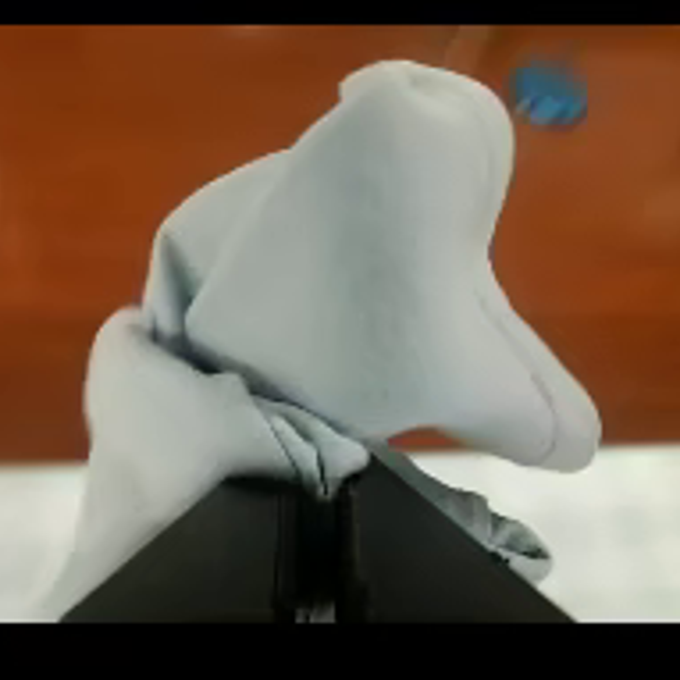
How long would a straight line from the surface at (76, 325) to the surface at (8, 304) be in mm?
About 62 mm
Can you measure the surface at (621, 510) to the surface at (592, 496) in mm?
About 29 mm
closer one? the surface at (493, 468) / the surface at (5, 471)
The surface at (5, 471)
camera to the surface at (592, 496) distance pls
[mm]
About 805 mm
